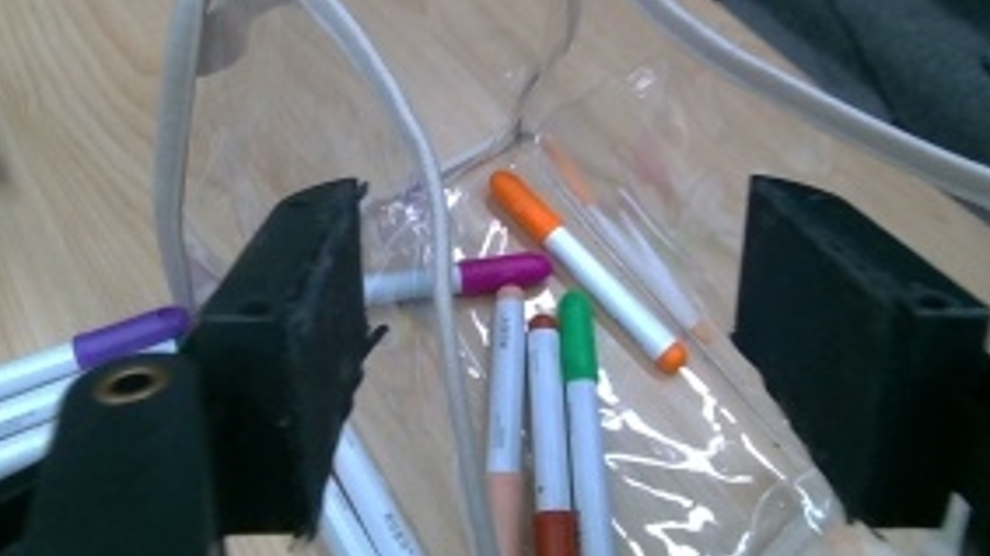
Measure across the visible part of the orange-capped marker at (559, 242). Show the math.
True span ≈ 13.4 cm
Edge pixels: (493, 174), (681, 366)
Span in the image = sqrt((681 - 493)^2 + (366 - 174)^2) = 269 px
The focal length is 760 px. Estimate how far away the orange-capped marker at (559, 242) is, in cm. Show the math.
Depth = focal length * true span / span in the image = 760 * 13.4 / 269 = 37.9 cm
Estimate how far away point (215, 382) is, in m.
0.069
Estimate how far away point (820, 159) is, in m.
0.452
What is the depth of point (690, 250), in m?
0.403
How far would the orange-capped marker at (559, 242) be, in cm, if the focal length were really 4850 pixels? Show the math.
Depth = focal length * true span / span in the image = 4850 * 13.4 / 269 = 241.6 cm
